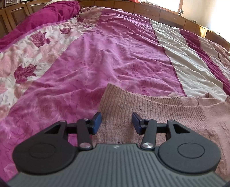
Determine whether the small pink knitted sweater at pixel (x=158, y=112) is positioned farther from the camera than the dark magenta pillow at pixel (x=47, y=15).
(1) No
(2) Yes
1
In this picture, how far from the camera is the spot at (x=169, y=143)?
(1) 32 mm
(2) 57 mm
2
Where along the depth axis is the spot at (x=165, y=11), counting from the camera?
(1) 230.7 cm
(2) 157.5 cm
2
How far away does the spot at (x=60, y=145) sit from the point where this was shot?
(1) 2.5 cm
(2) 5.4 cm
2
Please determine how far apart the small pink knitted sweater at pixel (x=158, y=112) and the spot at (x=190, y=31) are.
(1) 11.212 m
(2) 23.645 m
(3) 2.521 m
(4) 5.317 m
3
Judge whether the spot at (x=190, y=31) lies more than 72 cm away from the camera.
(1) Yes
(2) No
1
